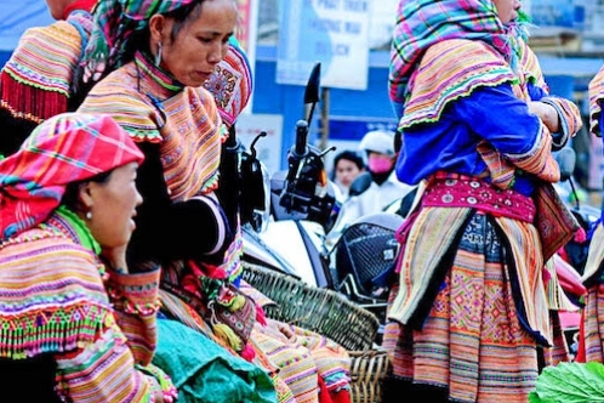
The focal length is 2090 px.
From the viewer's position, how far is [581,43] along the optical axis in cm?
5262

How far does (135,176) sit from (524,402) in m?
2.71

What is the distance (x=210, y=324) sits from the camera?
643 cm

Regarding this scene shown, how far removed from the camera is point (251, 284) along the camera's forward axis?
8076 millimetres

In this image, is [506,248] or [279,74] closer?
[506,248]

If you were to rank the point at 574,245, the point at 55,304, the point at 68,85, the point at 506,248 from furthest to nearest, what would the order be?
the point at 574,245, the point at 506,248, the point at 68,85, the point at 55,304

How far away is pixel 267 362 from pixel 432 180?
146 centimetres

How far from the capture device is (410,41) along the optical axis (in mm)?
7992

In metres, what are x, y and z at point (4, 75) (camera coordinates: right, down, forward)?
(-0.94, -0.40, 6.63)

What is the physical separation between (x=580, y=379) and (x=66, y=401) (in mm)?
2449

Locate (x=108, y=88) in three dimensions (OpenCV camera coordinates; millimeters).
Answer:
(-563, -330, 6101)

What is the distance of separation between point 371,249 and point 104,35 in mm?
4459

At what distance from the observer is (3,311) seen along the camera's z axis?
17.4 ft

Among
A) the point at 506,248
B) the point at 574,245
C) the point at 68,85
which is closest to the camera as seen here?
the point at 68,85

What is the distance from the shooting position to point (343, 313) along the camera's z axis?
320 inches

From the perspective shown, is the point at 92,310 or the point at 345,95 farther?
the point at 345,95

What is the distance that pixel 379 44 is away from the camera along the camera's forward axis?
44.9 metres

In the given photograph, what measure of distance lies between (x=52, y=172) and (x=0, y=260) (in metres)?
0.26

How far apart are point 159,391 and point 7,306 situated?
544 millimetres

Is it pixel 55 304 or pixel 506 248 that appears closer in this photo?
pixel 55 304

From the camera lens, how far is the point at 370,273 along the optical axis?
34.5ft

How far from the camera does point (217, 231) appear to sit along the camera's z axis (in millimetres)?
6229

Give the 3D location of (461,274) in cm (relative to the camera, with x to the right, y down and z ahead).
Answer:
(60, 28, 786)
